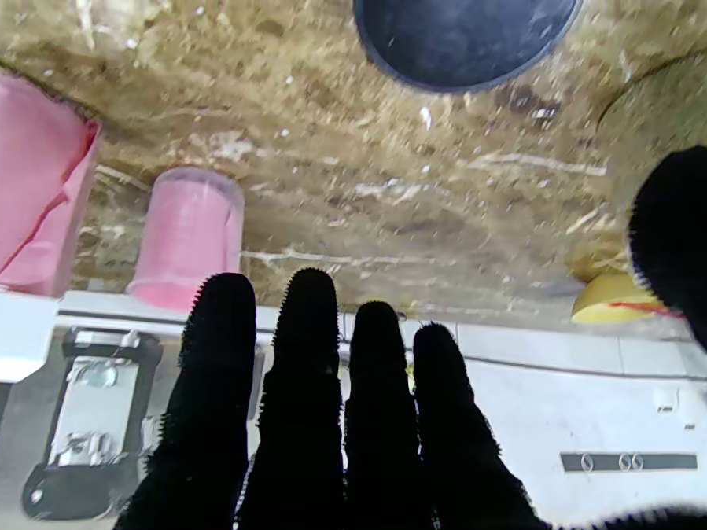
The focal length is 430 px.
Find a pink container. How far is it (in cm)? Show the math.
Pixel: (190, 246)
Endpoints: (174, 309), (210, 172)
Apparent size = sqrt((210 - 174)^2 + (309 - 172)^2) = 142 px
Real size ≈ 8.8 cm
Distance from the camera = focal length * real size / apparent size = 430 * 8.8 / 142 = 26.6 cm
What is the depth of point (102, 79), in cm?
20.3
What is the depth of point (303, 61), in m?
0.20
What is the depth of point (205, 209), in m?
0.26
